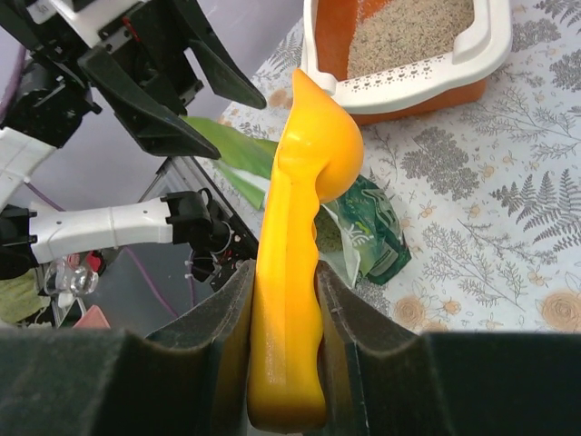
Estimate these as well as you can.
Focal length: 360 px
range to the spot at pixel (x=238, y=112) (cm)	81.3
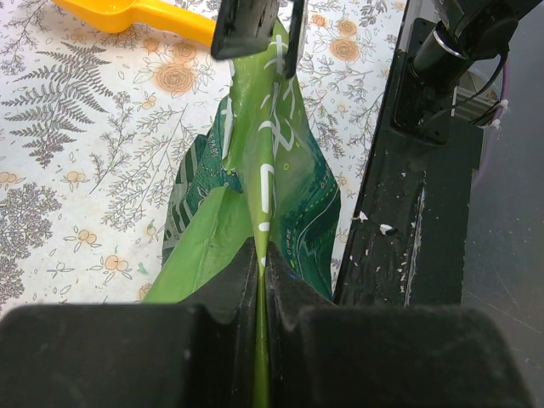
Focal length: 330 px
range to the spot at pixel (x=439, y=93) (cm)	41.4
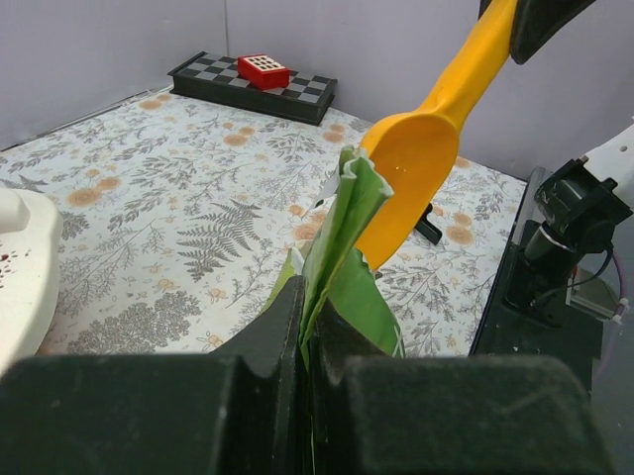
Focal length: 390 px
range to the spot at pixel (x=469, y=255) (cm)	53.5
